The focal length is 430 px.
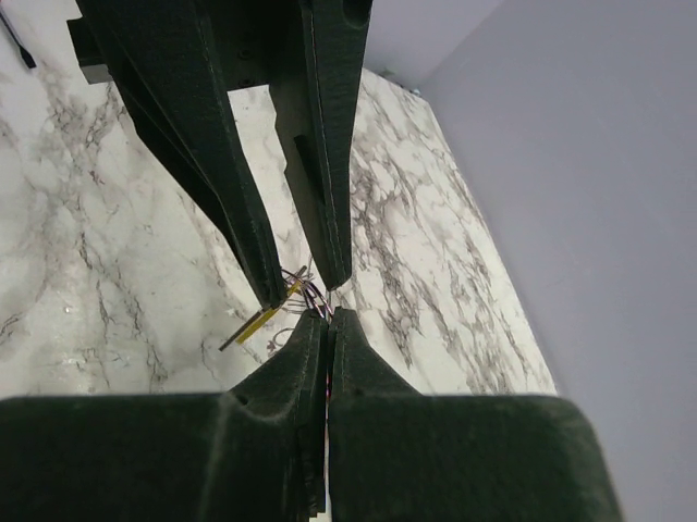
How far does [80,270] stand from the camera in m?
0.302

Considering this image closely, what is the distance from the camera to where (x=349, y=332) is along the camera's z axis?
0.116 meters

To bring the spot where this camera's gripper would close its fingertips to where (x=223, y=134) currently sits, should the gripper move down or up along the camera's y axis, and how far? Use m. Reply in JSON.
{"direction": "up", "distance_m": 0.051}

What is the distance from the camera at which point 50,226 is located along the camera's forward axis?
30.3 centimetres

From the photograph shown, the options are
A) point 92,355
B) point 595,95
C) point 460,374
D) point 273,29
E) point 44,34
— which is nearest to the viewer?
point 273,29

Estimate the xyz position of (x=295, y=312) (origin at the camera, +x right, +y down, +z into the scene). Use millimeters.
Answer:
(-53, 46, 405)

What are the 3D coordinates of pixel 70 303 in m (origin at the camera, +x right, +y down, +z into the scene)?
(-0.192, 0.027, 0.287)

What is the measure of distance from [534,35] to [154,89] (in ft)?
2.749

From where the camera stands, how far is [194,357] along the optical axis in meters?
0.324

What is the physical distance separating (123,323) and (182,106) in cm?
25.5

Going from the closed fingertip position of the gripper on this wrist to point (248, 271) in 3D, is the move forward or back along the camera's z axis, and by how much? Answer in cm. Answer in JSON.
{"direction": "back", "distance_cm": 2.6}

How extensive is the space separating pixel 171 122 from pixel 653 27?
76.8 centimetres

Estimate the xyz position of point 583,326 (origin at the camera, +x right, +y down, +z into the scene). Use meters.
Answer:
(0.358, 0.097, 0.655)

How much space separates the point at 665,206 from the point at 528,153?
231 mm

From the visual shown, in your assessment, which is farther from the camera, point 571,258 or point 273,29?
point 571,258

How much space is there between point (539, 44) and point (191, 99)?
81.8 cm

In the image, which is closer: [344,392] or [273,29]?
[344,392]

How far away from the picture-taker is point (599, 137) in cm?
65.7

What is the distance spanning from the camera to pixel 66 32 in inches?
15.46

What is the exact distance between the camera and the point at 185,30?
0.289 feet

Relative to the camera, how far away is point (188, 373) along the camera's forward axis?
31.6 cm

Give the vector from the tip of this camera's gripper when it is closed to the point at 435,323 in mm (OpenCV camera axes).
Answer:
(111, 56, 391)

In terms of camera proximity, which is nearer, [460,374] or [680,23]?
[460,374]

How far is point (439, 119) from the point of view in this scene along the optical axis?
35.24 inches

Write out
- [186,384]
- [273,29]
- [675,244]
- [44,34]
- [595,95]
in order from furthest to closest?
[595,95], [675,244], [44,34], [186,384], [273,29]

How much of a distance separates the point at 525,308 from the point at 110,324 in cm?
63.4

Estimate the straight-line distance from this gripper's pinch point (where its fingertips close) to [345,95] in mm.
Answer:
74
